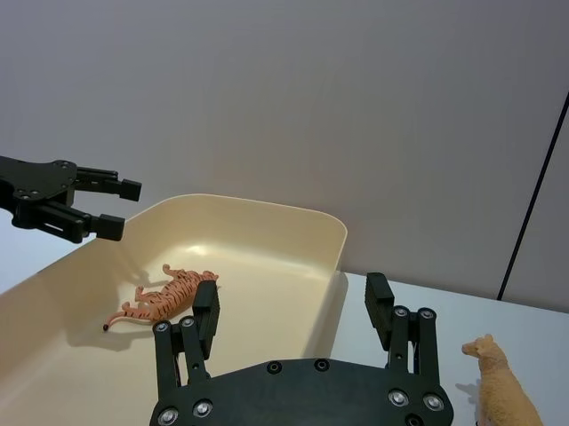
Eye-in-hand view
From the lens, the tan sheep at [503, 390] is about 9in away.
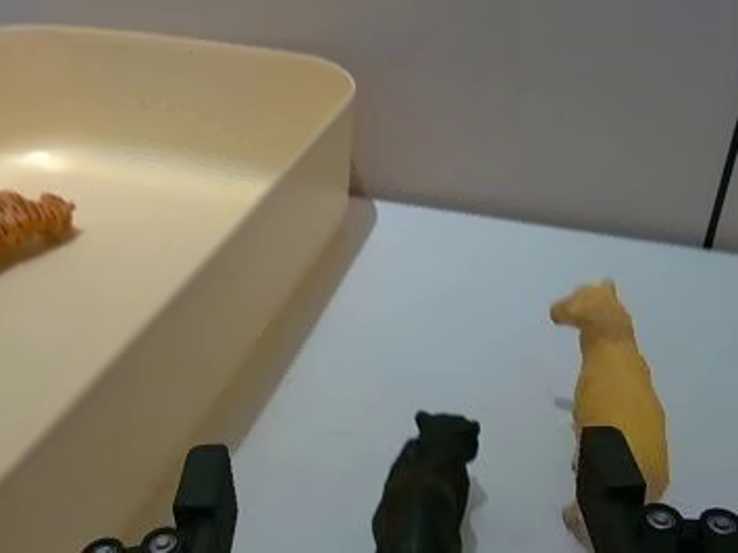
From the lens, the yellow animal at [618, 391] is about 10in away.
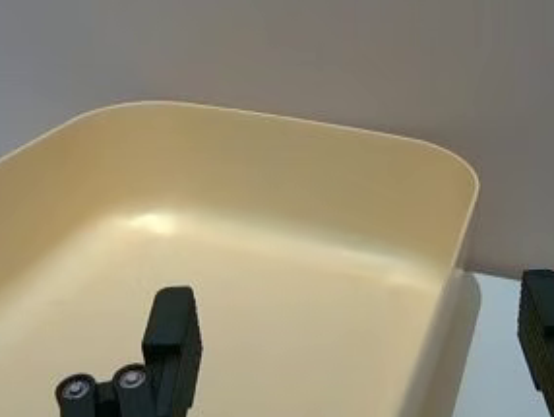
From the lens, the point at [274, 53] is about 17in away.
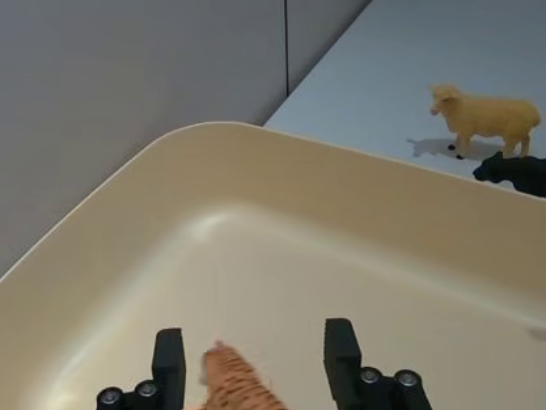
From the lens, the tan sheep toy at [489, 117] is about 17in away.
